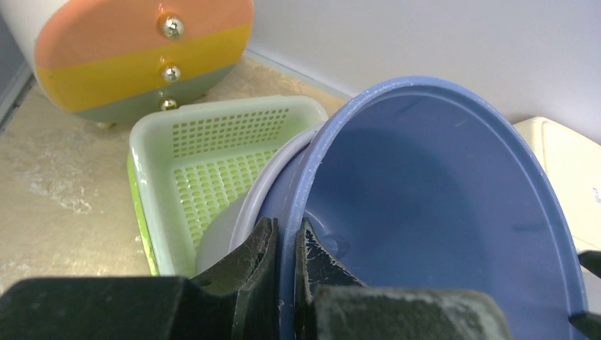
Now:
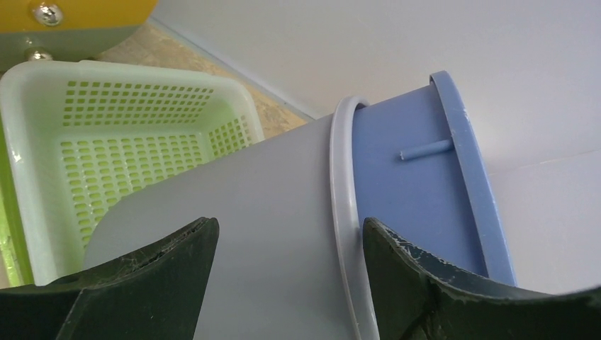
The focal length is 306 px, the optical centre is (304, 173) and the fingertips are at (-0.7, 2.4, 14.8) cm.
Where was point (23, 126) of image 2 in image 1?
[146, 163]
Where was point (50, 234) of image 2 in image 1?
[169, 242]
